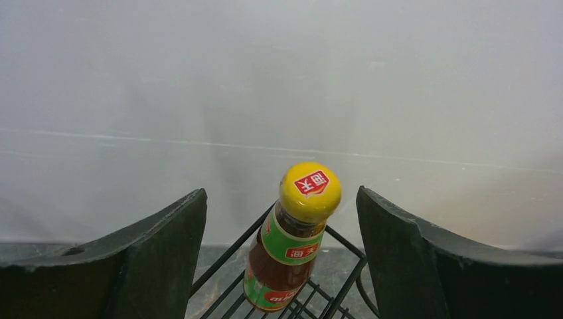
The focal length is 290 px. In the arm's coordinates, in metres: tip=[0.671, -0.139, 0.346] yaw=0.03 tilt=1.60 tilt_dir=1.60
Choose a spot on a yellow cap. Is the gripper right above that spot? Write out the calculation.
Yellow cap: at (309, 186)
Going straight down, the gripper lands at: (281, 197)
Gap right in the picture ≈ 0.012 m
Gap up in the picture ≈ 0.000 m
Picture right, in the arm's axes = (cos(yaw), sin(yaw)) = (cos(0.03), sin(0.03)) = (1.000, 0.030)
Picture up, in the arm's axes = (-sin(yaw), cos(yaw)) = (-0.030, 1.000)
Move = gap right × picture right + gap up × picture up = 0.012 × (1.000, 0.030) + 0.000 × (-0.030, 1.000) = (0.012, 0.000) m
New position = tip + move = (0.671, -0.139) + (0.012, 0.000) = (0.683, -0.139) m
Length of the move = √(0.012² + 0.000²) = 0.012 m
Lined up (within 0.02 m)? 0.012 < 0.02, so yes
